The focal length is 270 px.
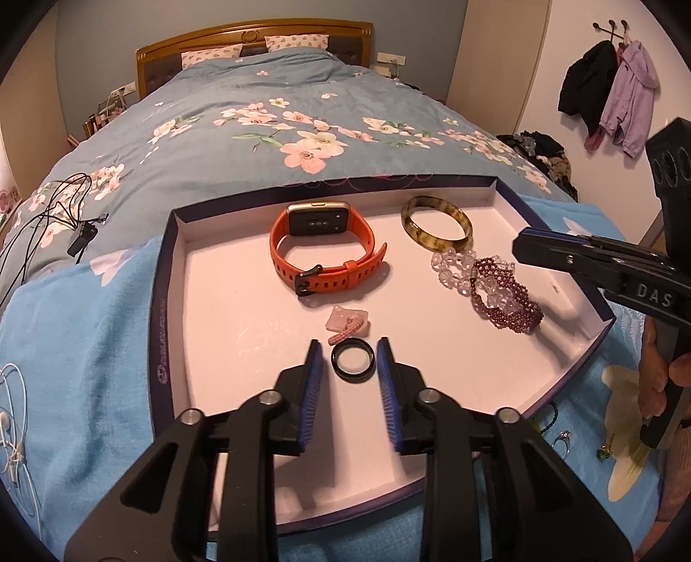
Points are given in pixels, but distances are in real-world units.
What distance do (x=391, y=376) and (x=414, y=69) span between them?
256.0 centimetres

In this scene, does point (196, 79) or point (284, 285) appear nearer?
point (284, 285)

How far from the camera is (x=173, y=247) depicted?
14.2 centimetres

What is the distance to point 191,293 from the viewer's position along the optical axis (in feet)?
0.474

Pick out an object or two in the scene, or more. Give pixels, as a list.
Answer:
- black ring [351, 365]

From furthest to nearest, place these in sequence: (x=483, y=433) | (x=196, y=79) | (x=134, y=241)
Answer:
(x=196, y=79) → (x=134, y=241) → (x=483, y=433)

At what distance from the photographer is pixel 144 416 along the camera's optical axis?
9.3 cm

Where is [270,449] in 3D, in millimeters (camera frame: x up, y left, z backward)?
(-48, 22, -62)

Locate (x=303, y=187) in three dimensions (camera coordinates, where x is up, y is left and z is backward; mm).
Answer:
(64, 32, -177)

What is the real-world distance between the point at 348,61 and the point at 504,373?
2155 mm

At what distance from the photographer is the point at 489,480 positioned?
5.1 cm

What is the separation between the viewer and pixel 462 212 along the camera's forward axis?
0.700ft

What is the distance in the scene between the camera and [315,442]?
4.10 inches

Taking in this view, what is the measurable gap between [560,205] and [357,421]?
16.07 inches

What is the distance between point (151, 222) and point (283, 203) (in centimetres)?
22.7

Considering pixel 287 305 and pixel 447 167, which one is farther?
pixel 447 167

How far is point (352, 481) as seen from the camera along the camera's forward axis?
9.4 centimetres

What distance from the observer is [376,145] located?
1.550 ft
